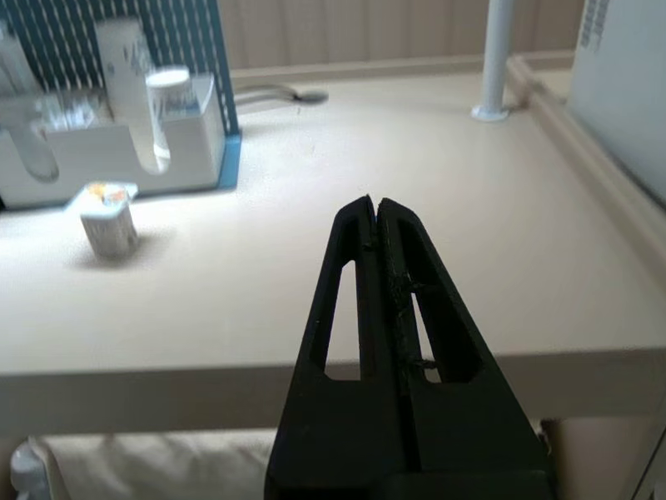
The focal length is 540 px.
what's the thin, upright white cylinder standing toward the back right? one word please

pole

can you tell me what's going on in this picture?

a black gripper points out over a pale tabletop, with a small container and a white organizer against a blue perforated panel on the left, and a white pole toward the back right.

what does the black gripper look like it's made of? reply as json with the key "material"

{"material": "plastic"}

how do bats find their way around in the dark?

most bats make high-pitched sounds and listen for the echoes.

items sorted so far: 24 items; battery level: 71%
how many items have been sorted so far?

24 items

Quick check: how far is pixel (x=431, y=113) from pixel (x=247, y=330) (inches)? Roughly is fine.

roughly 20 inches

